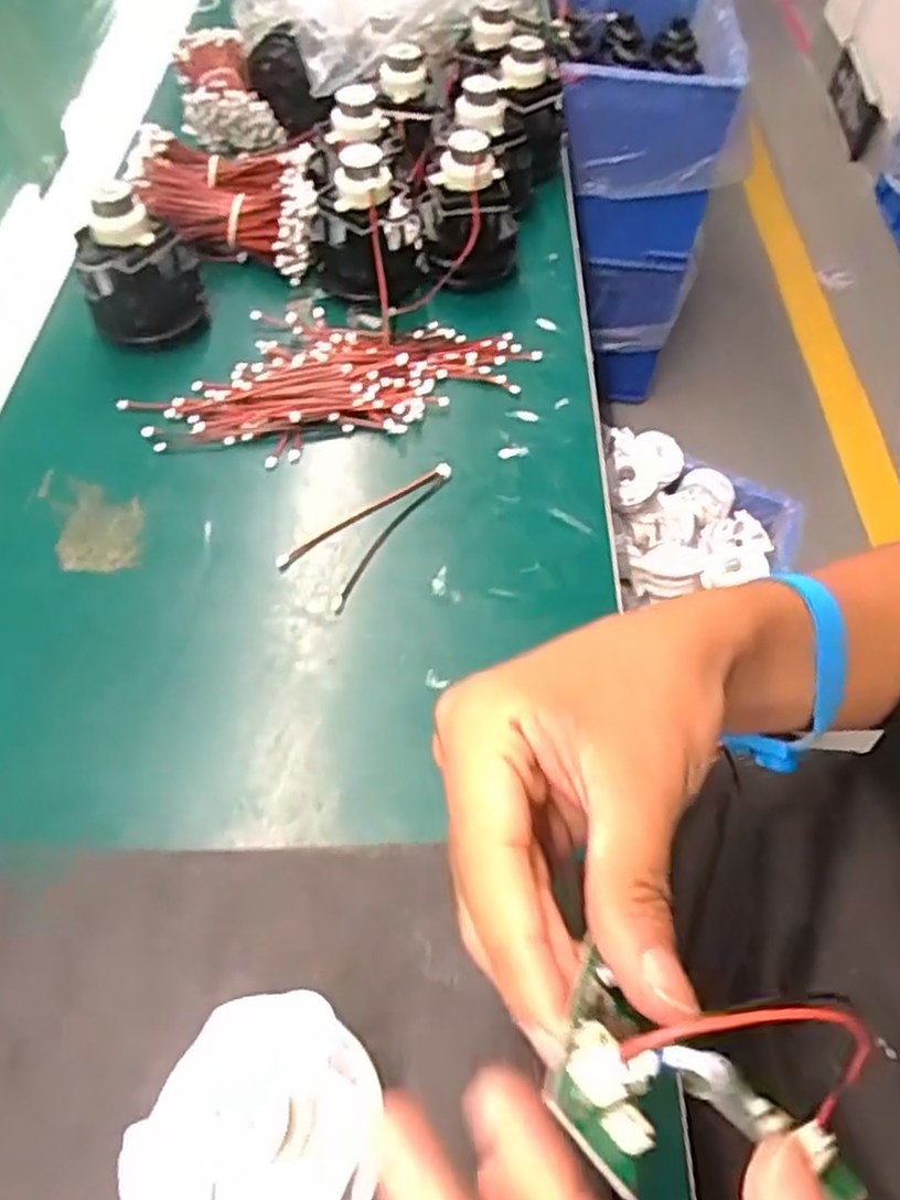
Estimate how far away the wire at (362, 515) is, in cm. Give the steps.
Endpoints: (276, 565), (450, 469)
Physical size ≈ 10.5 cm
Size in the image = √((450 − 276)² + (565 − 469)²) = 199 px
Focal length ≈ 820 px
Distance from the camera = focal length × physical size ÷ size in the image = 820 × 10.5 ÷ 199 = 43.3 cm
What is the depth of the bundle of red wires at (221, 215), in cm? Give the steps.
Endpoints: (135, 192), (315, 192)
Physical size ≈ 12.1 cm
Size in the image = 315 − 135 = 180 px
Distance from the camera = focal length × physical size ÷ size in the image = 820 × 12.1 ÷ 180 = 55.1 cm
